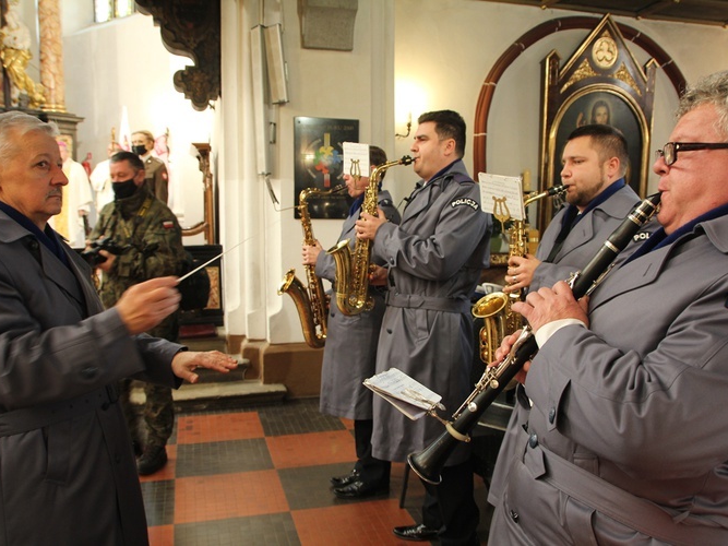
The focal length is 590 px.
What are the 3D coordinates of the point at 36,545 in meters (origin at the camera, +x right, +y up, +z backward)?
(-0.85, -0.71, -1.56)

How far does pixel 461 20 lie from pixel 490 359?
14.8 feet

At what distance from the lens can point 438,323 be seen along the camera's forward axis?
291 centimetres

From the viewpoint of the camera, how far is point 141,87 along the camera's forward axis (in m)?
12.1

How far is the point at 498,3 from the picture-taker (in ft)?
20.5

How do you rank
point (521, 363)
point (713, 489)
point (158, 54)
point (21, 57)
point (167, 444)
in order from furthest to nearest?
point (158, 54), point (21, 57), point (167, 444), point (521, 363), point (713, 489)

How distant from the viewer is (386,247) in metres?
2.93

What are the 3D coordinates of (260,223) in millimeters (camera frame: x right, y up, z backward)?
(-913, 437, -5245)

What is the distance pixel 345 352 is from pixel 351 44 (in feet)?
9.20

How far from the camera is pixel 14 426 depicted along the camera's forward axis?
1553 millimetres

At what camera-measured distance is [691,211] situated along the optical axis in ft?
4.40

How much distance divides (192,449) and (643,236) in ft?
10.8

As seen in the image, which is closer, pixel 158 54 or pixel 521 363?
pixel 521 363

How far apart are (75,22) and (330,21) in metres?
10.4

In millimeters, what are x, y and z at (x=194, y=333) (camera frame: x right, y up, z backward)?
(-1757, -630, -6202)

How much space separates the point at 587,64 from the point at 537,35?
2.13 feet

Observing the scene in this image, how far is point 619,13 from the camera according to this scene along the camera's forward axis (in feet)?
21.4

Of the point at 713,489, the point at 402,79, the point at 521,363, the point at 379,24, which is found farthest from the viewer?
the point at 402,79

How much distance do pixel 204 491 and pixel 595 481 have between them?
108 inches

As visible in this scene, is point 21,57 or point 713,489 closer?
point 713,489

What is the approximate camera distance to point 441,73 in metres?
6.18

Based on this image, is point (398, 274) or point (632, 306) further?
point (398, 274)

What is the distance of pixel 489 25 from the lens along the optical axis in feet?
20.5
